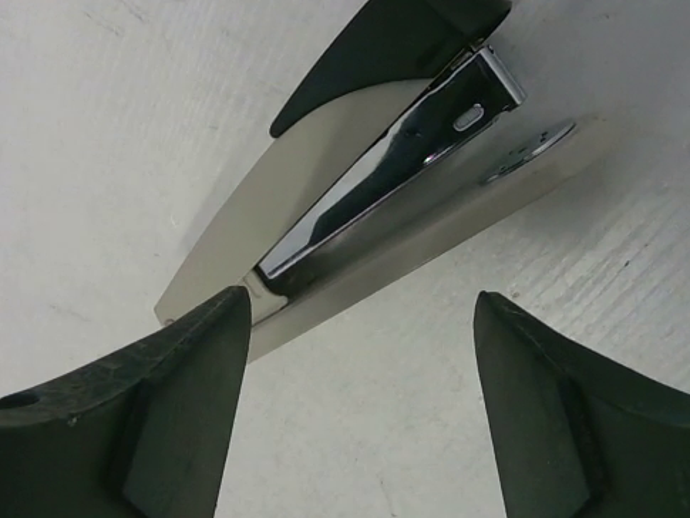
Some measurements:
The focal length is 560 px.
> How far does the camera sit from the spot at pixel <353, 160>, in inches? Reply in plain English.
The spot at pixel <353, 160> sits 5.8 inches from the camera.
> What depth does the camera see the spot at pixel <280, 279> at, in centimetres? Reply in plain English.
The spot at pixel <280, 279> sits 17.5 centimetres from the camera.
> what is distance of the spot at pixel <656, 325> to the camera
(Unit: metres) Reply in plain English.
The spot at pixel <656, 325> lies at roughly 0.168 metres from the camera.
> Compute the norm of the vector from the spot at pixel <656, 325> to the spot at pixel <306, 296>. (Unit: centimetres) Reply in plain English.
From the spot at pixel <656, 325> to the spot at pixel <306, 296> it is 10.7 centimetres.
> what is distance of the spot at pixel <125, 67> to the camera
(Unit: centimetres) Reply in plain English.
The spot at pixel <125, 67> has a depth from the camera of 18.5 centimetres.
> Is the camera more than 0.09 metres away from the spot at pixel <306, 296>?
Yes.
